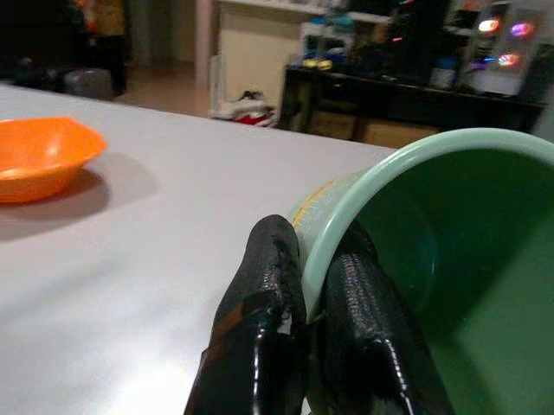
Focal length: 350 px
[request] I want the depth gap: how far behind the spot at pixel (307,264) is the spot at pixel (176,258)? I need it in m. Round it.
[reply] 0.27
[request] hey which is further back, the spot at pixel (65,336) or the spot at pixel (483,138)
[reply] spot at pixel (65,336)
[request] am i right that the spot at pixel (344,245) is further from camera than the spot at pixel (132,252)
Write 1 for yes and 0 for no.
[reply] 0
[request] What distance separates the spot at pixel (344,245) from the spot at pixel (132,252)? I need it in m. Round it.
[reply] 0.31
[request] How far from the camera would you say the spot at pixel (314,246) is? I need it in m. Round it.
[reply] 0.07
